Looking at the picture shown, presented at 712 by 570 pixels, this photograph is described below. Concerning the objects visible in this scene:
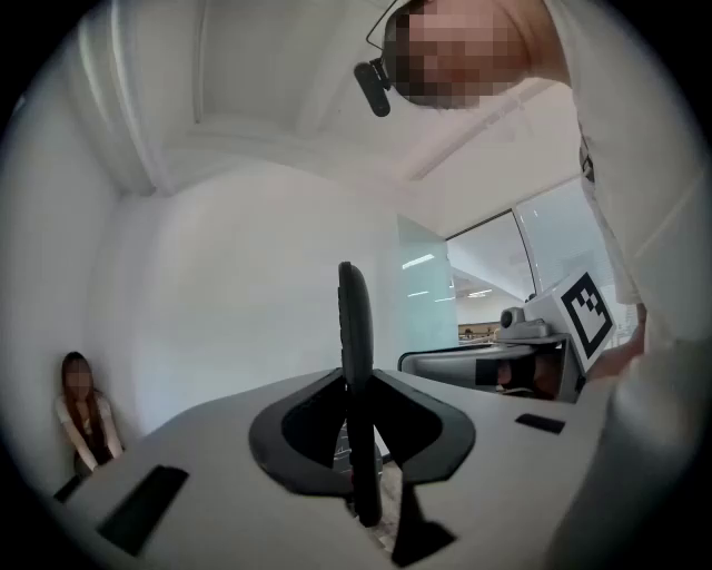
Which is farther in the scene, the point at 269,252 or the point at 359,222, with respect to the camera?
the point at 359,222

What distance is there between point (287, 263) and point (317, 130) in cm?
166.1

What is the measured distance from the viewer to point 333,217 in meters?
1.283

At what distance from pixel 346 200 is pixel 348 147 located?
3.080 feet

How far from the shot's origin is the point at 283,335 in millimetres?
949

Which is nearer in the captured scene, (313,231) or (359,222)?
(313,231)

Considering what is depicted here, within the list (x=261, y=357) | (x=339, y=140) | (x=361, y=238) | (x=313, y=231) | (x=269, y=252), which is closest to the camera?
(x=261, y=357)

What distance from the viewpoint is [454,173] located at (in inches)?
70.33

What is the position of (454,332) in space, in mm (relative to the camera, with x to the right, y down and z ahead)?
(1083, 525, 1667)

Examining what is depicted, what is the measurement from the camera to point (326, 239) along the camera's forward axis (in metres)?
1.214

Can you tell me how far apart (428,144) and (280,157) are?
5.736 ft

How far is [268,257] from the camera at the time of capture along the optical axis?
0.999 meters

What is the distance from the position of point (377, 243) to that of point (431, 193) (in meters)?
1.472

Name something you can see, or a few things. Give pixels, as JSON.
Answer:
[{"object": "black remote control", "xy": [354, 357]}]

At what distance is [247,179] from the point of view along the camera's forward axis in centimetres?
101.8

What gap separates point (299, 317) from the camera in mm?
1020

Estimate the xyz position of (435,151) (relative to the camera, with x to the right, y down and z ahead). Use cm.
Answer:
(102.0, -171.9, 171.3)

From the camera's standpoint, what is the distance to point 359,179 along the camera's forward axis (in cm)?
165.3
